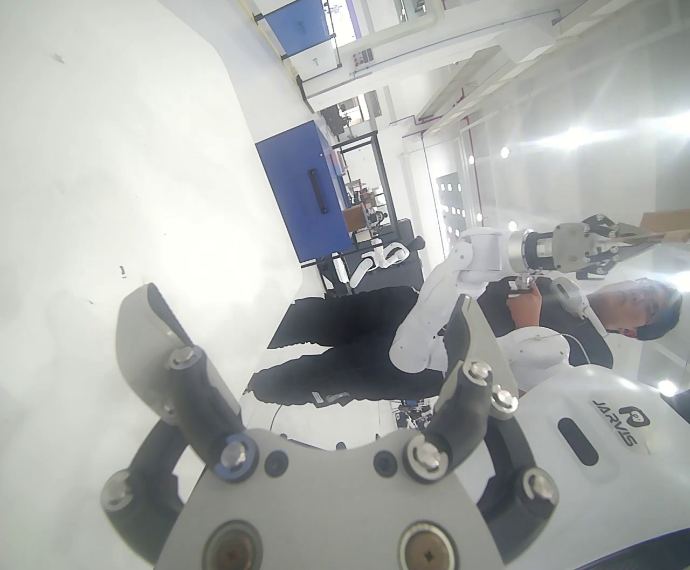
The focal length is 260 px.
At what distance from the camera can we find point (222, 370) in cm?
33.2

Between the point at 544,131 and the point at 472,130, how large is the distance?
213.4 centimetres

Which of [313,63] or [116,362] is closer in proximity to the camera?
[116,362]

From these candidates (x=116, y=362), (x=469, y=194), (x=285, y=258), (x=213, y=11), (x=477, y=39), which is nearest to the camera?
(x=116, y=362)

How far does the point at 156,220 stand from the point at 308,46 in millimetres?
5844

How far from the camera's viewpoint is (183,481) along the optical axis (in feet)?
0.738

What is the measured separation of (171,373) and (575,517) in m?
0.479

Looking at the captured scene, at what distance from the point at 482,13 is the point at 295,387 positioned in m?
6.739

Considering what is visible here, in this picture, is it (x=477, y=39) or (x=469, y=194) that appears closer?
(x=477, y=39)

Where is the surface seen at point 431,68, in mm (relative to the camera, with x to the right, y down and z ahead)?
(2001, -4482, 5103)

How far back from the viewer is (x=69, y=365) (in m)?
0.173

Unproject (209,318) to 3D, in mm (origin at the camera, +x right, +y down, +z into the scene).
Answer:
(-164, 44, 335)

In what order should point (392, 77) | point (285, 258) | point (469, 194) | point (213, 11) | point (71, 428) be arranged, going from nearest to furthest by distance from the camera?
1. point (71, 428)
2. point (285, 258)
3. point (213, 11)
4. point (392, 77)
5. point (469, 194)

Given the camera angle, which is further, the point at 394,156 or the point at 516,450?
the point at 394,156

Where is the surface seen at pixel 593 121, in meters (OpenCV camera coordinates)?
(4.407, -2.788, 3.964)

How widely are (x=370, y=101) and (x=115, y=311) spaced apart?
309.48 inches

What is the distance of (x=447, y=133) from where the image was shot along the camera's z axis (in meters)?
6.856

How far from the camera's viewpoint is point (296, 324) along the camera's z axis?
3.455 ft

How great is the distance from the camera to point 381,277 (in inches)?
150.23

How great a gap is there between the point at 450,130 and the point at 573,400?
831.4cm

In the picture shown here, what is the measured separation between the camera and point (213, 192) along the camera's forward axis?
1.376ft

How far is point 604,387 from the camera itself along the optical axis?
35.5cm

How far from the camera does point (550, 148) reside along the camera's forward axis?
4.768 m
